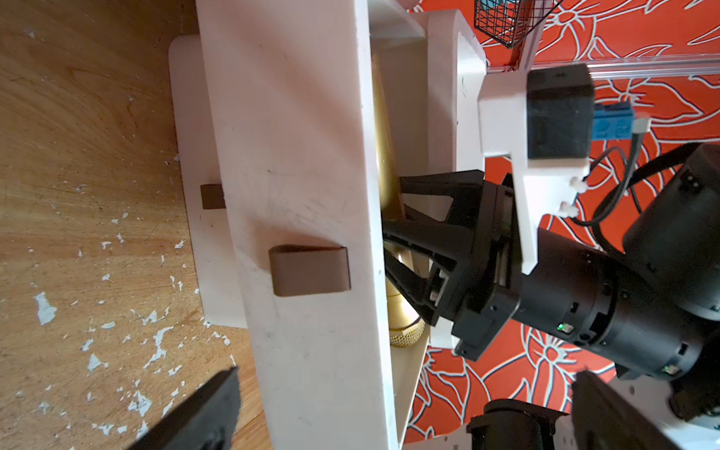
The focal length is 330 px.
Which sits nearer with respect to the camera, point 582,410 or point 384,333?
point 582,410

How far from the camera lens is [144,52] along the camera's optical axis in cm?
28.3

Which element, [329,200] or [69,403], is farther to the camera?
[69,403]

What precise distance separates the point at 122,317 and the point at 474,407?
756 millimetres

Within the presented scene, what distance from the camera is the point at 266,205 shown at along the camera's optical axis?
0.519 ft

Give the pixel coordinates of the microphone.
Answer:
[386, 154]

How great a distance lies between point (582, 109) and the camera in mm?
122

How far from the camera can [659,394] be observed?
0.18 metres

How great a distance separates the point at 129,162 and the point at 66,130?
0.04 m

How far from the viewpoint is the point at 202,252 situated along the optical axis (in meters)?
0.34

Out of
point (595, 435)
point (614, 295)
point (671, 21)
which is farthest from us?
point (671, 21)

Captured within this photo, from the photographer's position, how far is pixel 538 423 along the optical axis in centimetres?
37.5

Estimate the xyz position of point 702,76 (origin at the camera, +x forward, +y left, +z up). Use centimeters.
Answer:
(65.3, -80.0, 32.4)

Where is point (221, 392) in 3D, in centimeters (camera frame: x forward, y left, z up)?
(9.8, 3.7, -4.2)

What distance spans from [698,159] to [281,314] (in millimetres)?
220

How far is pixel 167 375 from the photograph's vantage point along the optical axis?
0.33 m

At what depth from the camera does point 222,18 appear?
0.465ft

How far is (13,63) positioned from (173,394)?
0.27 meters
